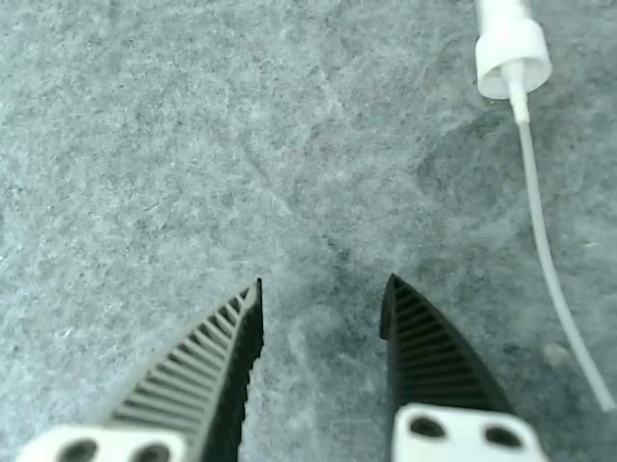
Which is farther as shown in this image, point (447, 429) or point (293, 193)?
point (293, 193)

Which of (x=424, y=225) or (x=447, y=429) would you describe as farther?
(x=424, y=225)

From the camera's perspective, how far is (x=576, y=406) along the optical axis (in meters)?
0.126

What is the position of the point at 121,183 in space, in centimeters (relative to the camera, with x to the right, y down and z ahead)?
(-7.1, -2.0, 16.6)

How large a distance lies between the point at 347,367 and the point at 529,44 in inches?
4.61

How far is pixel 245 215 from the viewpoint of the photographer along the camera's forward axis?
0.508ft

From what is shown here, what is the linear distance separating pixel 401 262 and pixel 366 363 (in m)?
0.034

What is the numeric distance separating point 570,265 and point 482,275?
2.6 cm

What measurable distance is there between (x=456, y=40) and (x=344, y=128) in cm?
5.0

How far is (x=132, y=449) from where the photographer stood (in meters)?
0.070

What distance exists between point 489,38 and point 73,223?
16.2 cm

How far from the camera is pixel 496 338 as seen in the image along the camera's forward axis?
133mm

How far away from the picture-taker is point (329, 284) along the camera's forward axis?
0.476 feet

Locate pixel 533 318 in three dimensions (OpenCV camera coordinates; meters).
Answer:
(0.069, 0.025, 0.133)

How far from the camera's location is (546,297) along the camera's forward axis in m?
0.133

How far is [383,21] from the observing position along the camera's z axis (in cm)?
16.1

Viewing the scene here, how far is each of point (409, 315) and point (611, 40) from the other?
0.120 metres

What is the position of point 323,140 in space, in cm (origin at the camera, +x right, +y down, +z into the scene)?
(0.6, -3.4, 15.6)

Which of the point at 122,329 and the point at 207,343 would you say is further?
the point at 122,329

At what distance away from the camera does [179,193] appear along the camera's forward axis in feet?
0.528

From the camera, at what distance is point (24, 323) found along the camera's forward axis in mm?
161
